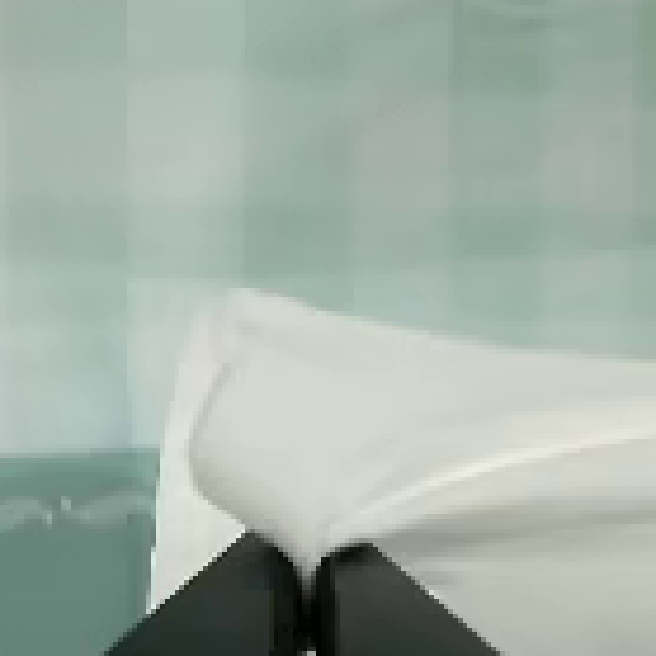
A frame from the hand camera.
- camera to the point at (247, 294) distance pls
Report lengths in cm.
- 38.3 cm.
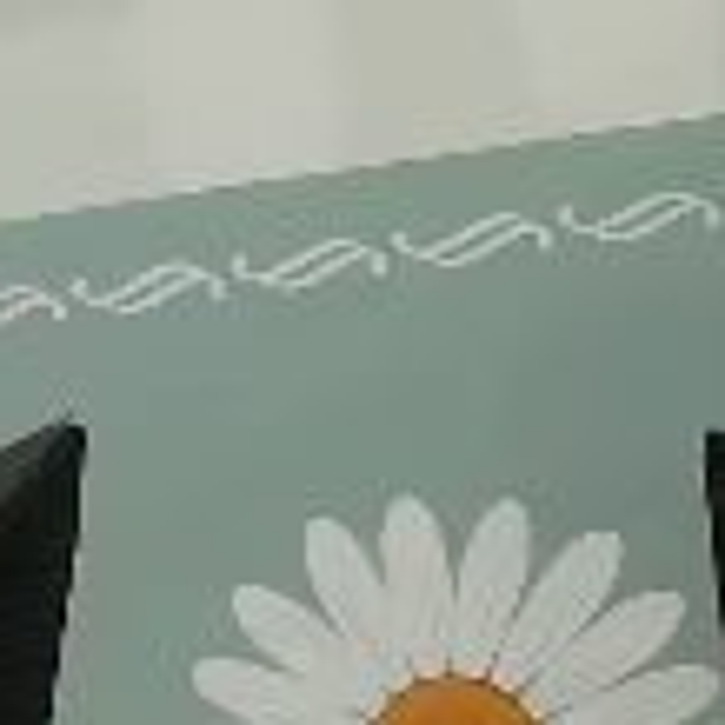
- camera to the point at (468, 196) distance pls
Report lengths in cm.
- 33.2 cm.
